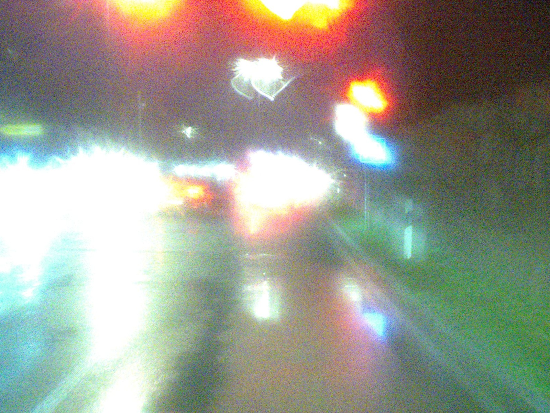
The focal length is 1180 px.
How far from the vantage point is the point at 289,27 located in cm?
2829

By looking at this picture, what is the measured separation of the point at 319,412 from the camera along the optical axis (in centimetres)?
771

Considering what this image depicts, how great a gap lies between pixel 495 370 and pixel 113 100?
30.1 m

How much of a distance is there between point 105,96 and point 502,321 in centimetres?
2837

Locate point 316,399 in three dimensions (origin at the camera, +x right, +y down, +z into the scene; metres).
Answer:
(0.29, 1.33, 8.16)

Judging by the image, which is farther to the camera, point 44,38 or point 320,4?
point 44,38

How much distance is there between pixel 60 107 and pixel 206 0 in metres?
11.1

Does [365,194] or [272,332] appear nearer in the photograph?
[272,332]

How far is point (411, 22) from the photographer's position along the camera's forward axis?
2835cm

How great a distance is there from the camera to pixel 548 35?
115 feet

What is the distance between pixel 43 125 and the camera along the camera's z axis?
3801 centimetres

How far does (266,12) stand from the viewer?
28.4 metres

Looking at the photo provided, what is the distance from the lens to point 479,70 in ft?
111

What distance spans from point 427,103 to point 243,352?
62.8 feet

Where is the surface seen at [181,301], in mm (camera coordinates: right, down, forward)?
(-1134, 1139, 14248)

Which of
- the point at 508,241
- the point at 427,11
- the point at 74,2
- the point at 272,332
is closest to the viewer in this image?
the point at 272,332

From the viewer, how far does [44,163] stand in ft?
125

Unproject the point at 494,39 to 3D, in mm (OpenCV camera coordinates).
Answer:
(6137, -4622, 32845)

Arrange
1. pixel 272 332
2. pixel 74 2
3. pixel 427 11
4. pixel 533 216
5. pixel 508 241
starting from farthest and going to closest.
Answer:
pixel 74 2 > pixel 427 11 > pixel 508 241 > pixel 533 216 > pixel 272 332

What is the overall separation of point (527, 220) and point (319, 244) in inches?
603

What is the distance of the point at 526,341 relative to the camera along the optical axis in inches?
393

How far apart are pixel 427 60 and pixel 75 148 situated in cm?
1427

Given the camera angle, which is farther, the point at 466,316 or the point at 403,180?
the point at 403,180
